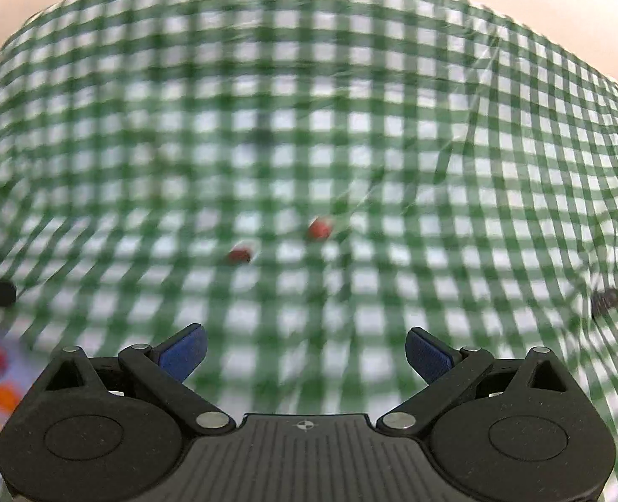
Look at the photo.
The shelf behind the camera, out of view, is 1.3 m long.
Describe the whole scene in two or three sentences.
A green and white checked cloth with some wrinkles fills most of the view, with two small reddish items lying on it. Part of a pale bluish surface with red and orange items shows at the left edge, and dark objects are cut off at both sides. A black two-fingered gripper reaches in from the bottom.

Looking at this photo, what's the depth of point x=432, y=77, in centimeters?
Estimated at 46.5 cm.

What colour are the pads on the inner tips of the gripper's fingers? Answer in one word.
Blue

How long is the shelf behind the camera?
The shelf behind the camera is 1.3 m long.

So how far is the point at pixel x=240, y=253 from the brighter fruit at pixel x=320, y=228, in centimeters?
I get 12.5 cm.

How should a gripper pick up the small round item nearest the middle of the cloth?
Close the fingers slowly around its sides and squeeze lightly, in case it is soft.

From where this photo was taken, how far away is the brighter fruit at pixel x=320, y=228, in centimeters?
It's about 46.5 cm away.

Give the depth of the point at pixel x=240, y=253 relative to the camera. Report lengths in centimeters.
The point at pixel x=240, y=253 sits about 41.4 cm away.

